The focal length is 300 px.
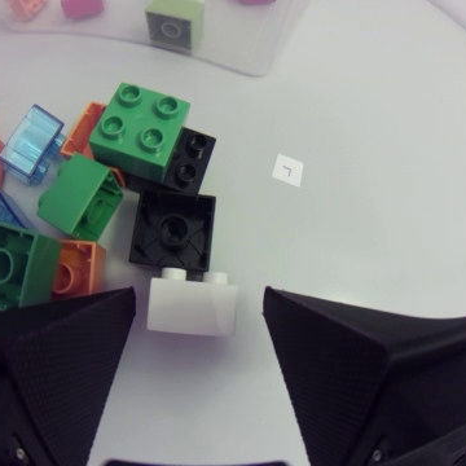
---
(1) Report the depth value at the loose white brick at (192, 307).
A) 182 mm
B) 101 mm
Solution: B) 101 mm
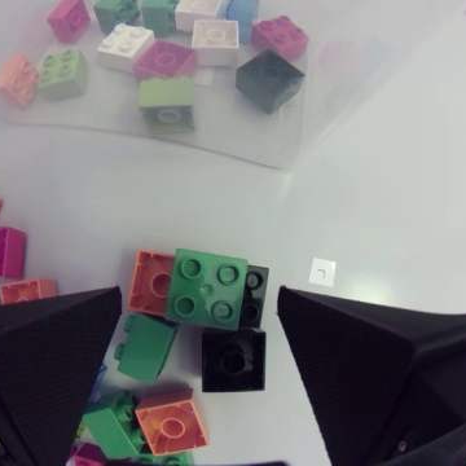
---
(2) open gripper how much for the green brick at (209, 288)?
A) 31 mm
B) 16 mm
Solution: A) 31 mm
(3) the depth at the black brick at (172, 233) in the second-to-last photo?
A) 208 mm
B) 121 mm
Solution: B) 121 mm
